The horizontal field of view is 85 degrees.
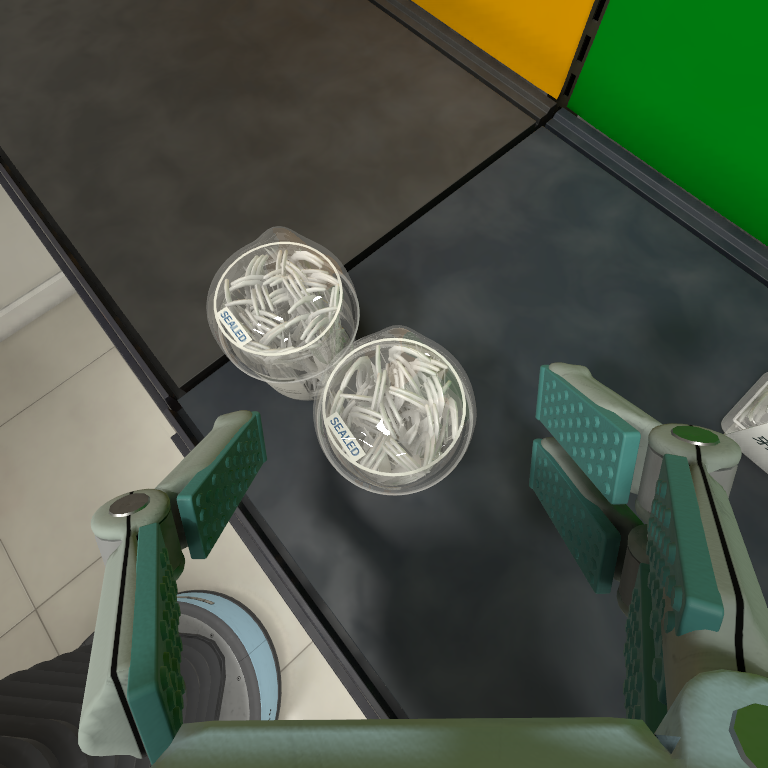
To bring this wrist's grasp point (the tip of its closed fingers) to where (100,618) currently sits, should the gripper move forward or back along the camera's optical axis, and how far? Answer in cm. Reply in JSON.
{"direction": "back", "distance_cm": 6.0}

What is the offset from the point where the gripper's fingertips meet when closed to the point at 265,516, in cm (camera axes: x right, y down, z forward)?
(-7.1, 5.5, 10.4)

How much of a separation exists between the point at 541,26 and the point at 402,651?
0.410m

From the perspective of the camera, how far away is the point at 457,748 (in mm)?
36

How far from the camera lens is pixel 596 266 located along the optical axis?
0.277 meters

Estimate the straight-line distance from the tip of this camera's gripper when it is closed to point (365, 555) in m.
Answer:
0.121

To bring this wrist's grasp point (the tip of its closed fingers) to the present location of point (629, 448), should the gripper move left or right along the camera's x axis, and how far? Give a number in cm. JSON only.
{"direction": "right", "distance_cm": 4.7}

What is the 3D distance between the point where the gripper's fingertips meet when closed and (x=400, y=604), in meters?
0.129

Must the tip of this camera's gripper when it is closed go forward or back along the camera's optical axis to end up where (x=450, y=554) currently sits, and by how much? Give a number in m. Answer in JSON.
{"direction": "forward", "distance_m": 0.094}

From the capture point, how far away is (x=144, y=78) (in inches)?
13.80

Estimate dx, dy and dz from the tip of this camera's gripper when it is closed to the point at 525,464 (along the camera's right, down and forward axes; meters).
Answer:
(0.076, 0.026, 0.108)

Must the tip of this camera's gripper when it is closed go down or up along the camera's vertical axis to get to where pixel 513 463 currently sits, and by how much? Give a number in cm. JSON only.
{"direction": "down", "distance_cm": 2.6}

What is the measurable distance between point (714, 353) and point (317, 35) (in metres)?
0.400

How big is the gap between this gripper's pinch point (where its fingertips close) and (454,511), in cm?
11.8

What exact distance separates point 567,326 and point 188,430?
248 millimetres

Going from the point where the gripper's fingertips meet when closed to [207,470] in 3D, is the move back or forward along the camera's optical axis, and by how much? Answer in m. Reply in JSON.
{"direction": "back", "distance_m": 0.026}

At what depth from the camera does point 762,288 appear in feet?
0.877

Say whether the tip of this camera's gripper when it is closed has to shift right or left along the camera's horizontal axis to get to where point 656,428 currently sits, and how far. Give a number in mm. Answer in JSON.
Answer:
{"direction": "right", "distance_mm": 52}

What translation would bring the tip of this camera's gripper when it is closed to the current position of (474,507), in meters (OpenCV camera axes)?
(0.046, 0.049, 0.101)

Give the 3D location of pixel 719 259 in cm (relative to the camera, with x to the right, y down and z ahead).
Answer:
(22.3, -8.3, 27.5)
